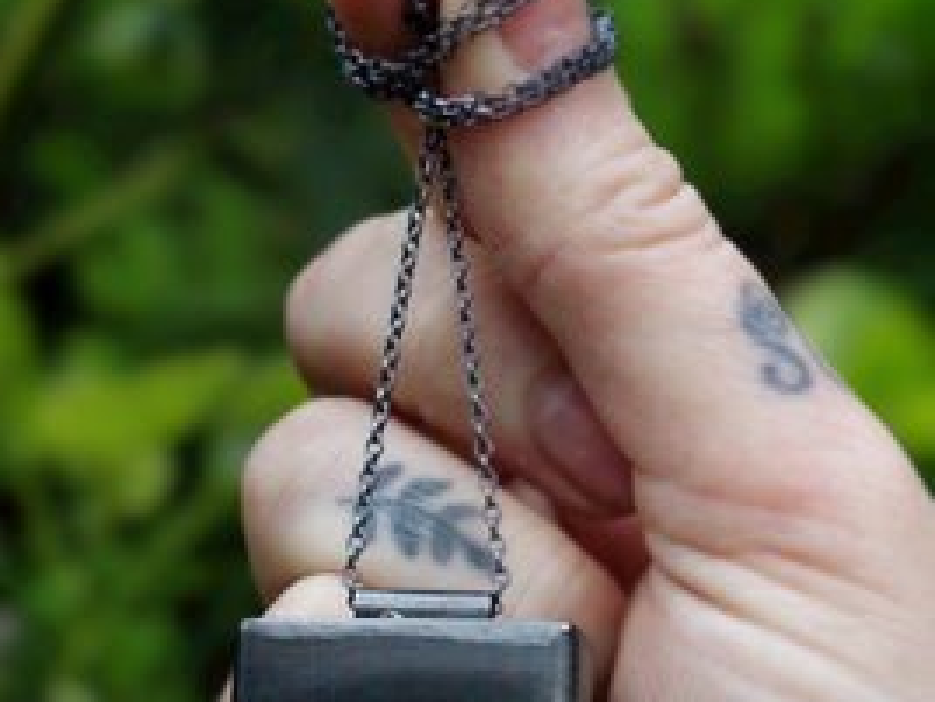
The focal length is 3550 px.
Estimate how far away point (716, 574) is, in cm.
31.1
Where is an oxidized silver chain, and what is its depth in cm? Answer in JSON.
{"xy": [441, 179], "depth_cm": 31.2}
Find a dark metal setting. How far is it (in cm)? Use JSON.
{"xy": [413, 679], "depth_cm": 28.4}
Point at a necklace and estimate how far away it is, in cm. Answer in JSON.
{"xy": [423, 675], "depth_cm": 28.4}
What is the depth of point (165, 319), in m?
0.43
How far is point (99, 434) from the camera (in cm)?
39.2
